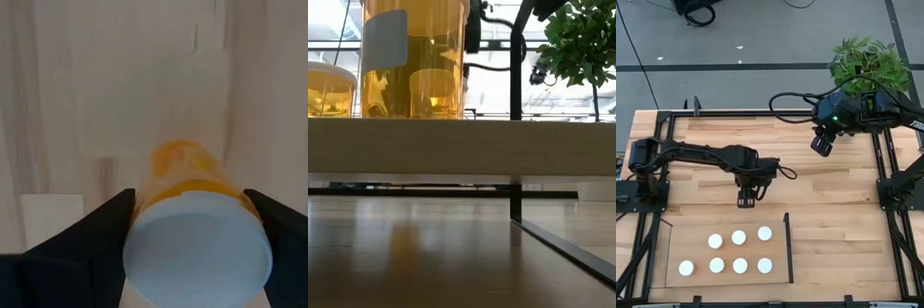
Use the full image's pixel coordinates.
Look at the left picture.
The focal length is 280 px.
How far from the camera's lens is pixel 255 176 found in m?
0.18

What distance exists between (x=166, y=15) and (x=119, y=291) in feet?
0.46

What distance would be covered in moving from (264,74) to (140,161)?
93mm

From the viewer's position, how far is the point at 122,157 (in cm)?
18.0

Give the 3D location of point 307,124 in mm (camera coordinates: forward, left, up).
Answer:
(172, -99, 19)

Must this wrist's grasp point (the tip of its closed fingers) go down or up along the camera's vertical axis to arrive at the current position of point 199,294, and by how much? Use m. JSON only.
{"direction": "down", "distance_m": 0.022}

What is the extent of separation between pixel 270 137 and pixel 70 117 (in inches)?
5.00

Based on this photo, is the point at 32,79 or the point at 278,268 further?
the point at 32,79

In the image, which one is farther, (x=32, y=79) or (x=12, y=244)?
(x=12, y=244)

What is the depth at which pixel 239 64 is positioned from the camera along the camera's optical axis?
0.16 meters

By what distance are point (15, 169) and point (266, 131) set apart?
0.16 metres

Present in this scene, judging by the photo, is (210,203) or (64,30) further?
(64,30)

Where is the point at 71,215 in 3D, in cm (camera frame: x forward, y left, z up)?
(19.2, 5.6, -4.2)

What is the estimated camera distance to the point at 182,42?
0.525 feet

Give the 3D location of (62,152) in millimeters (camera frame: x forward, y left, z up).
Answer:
(180, 58, 1)

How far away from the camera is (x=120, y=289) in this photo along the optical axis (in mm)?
84

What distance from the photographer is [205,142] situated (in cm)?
17.6

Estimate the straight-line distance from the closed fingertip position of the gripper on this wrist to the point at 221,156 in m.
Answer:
0.08

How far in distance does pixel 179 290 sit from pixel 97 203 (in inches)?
4.60

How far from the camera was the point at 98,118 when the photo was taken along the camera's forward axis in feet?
0.57

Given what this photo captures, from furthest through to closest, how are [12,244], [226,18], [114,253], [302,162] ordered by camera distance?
1. [12,244]
2. [302,162]
3. [226,18]
4. [114,253]

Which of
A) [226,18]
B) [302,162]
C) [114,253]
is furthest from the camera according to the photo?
[302,162]

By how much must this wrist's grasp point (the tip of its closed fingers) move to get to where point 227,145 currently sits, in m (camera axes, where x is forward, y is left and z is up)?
(0.068, -0.032, 0.025)

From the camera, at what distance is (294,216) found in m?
0.08

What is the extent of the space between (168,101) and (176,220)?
0.350 ft

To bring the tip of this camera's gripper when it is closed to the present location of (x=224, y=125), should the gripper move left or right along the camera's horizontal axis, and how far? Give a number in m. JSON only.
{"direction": "right", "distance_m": 0.029}

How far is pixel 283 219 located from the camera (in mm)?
76
